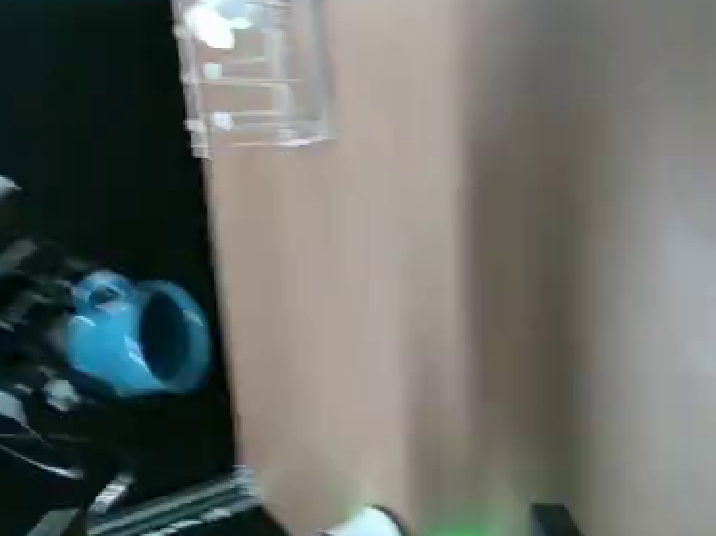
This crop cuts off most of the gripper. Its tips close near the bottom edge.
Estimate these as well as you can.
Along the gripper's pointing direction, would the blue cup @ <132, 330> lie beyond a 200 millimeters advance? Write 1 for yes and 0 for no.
1
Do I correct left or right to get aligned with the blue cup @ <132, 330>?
Left.
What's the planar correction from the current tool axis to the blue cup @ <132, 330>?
Left 130 millimeters and down 29 millimeters.
